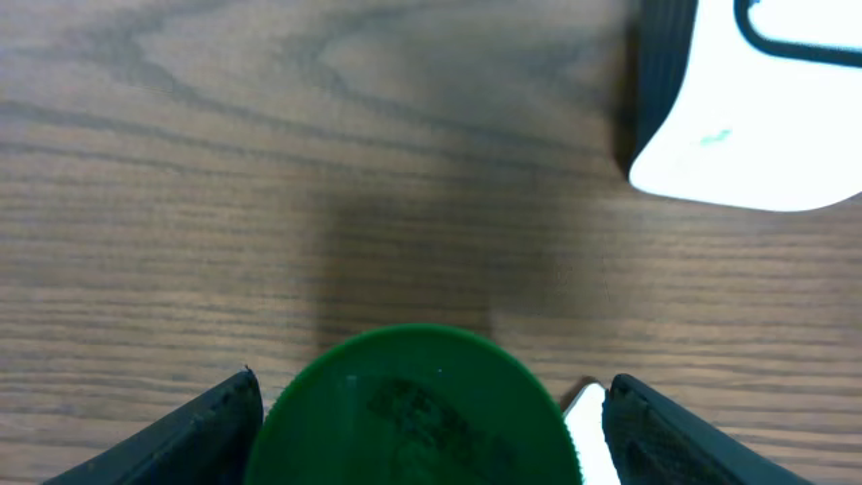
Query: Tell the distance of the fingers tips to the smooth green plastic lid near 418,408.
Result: 11 mm.
